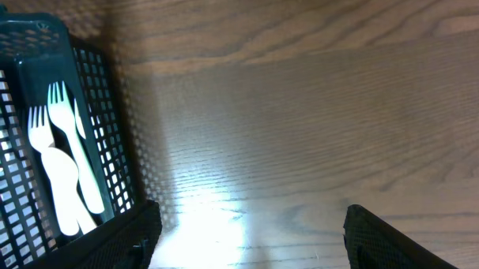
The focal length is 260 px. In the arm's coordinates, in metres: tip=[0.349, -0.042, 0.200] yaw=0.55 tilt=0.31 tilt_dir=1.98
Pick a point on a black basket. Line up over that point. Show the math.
Black basket: at (46, 57)
Going straight down, the gripper lands at: (243, 135)
Gap right in the picture ≈ -0.219 m
Gap up in the picture ≈ 0.087 m
Picture right, in the arm's axes = (cos(yaw), sin(yaw)) = (cos(0.55), sin(0.55)) = (0.853, 0.523)
Picture up, in the arm's axes = (-sin(yaw), cos(yaw)) = (-0.523, 0.853)
Move = gap right × picture right + gap up × picture up = -0.219 × (0.853, 0.523) + 0.087 × (-0.523, 0.853) = (-0.232, -0.040) m
Target = tip + move = (0.349, -0.042) + (-0.232, -0.040) = (0.117, -0.082) m
Distance to move = √((-0.232)² + (-0.040)²) = 0.235 m
Already lined up (within 0.02 m)? 0.235 ≥ 0.02, so no
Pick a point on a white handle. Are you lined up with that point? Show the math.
White handle: at (88, 184)
Going straight down, the gripper lands at: (243, 135)
Gap right in the picture ≈ -0.180 m
Gap up in the picture ≈ -0.057 m
Picture right, in the arm's axes = (cos(yaw), sin(yaw)) = (cos(0.55), sin(0.55)) = (0.853, 0.523)
Picture up, in the arm's axes = (-sin(yaw), cos(yaw)) = (-0.523, 0.853)
Move = gap right × picture right + gap up × picture up = -0.180 × (0.853, 0.523) + (-0.057) × (-0.523, 0.853) = (-0.124, -0.143) m
Target = tip + move = (0.349, -0.042) + (-0.124, -0.143) = (0.225, -0.185) m
Distance to move = √((-0.124)² + (-0.143)²) = 0.189 m
Lined up (within 0.02 m)? 0.189 ≥ 0.02, so no
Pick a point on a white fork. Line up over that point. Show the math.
White fork: at (62, 117)
Going straight down, the gripper lands at: (243, 135)
Gap right in the picture ≈ -0.202 m
Gap up in the picture ≈ 0.022 m
Picture right, in the arm's axes = (cos(yaw), sin(yaw)) = (cos(0.55), sin(0.55)) = (0.853, 0.523)
Picture up, in the arm's axes = (-sin(yaw), cos(yaw)) = (-0.523, 0.853)
Move = gap right × picture right + gap up × picture up = -0.202 × (0.853, 0.523) + 0.022 × (-0.523, 0.853) = (-0.184, -0.087) m
Target = tip + move = (0.349, -0.042) + (-0.184, -0.087) = (0.165, -0.129) m
Distance to move = √((-0.184)² + (-0.087)²) = 0.204 m
Already lined up (within 0.02 m)? 0.204 ≥ 0.02, so no
